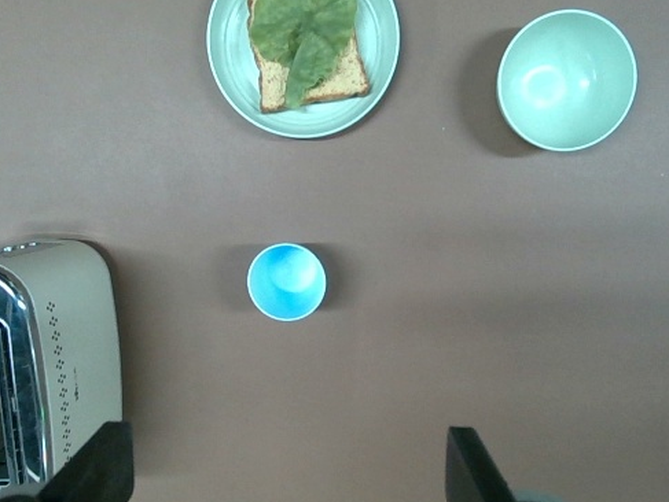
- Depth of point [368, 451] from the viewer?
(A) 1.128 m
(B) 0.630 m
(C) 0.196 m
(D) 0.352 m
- B
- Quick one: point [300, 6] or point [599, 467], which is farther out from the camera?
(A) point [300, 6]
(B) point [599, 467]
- B
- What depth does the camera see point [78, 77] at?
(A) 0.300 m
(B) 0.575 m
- B
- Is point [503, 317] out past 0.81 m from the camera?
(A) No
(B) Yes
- A
